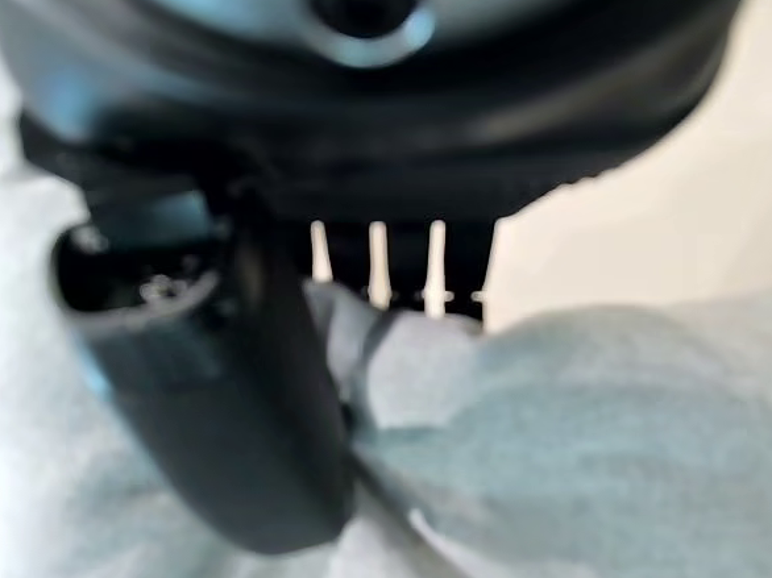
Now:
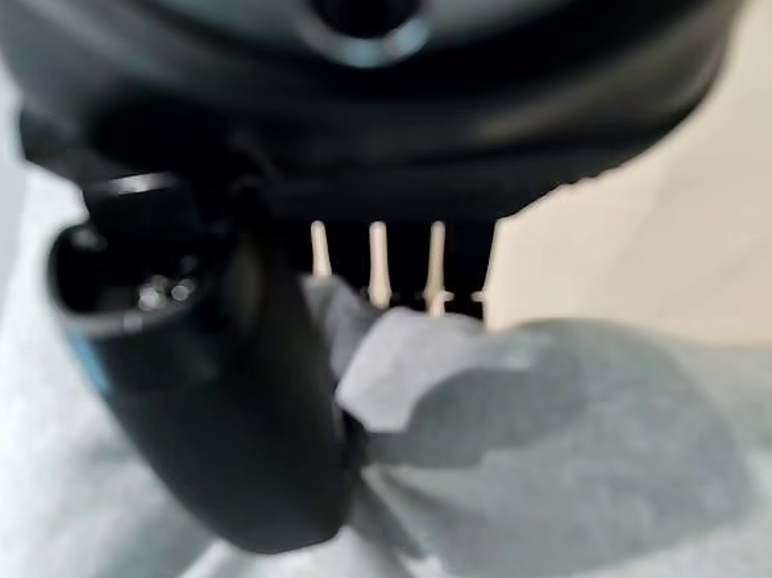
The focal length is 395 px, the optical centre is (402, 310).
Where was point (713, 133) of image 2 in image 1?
hidden
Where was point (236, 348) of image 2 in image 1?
on the gripper
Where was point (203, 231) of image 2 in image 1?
on the gripper
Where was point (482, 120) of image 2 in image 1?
on the gripper
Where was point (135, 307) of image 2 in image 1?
on the gripper
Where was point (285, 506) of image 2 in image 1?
on the gripper
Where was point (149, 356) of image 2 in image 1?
on the gripper
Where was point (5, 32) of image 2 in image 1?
on the gripper
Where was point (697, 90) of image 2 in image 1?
on the gripper
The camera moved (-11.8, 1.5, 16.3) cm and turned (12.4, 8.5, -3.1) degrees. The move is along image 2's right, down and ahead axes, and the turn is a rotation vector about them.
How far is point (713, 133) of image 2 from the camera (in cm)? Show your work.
In image 1: hidden, so can't triangulate
Depth ≈ 32.5 cm
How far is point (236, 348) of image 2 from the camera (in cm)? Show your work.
In image 1: it moves with the camera, so can't triangulate
Depth ≈ 6.5 cm
